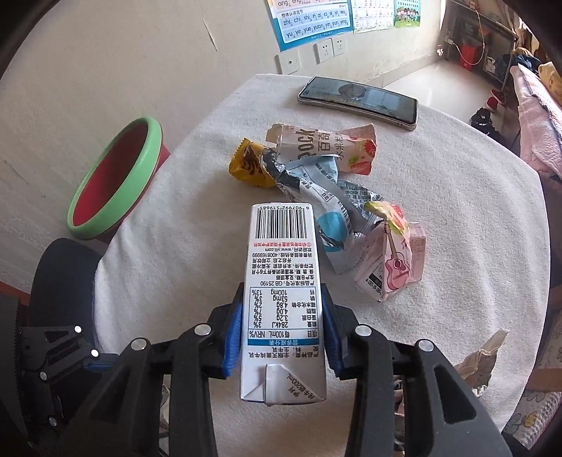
Prompt: Pixel x=300, y=373 is less than 1.7 inches from camera, true?
Response: No

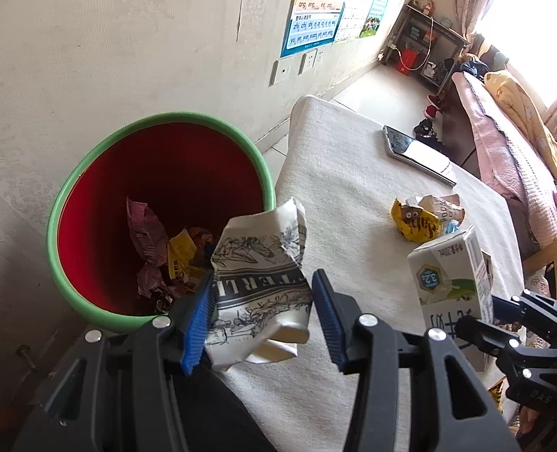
Prompt: Pixel x=242, y=117 is less than 10 inches from camera, true?
Response: No

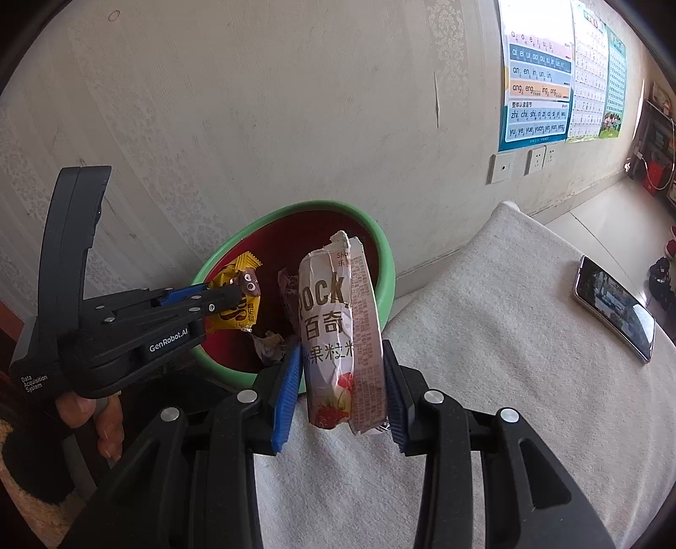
Prompt: Pixel x=182, y=290 is less than 20 inches from camera, true?
Response: Yes

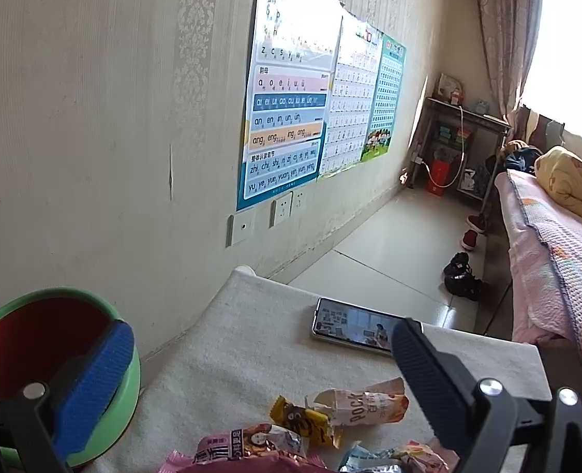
Prompt: Pixel x=40, y=37 is less than 7 inches from camera, true?
Response: No

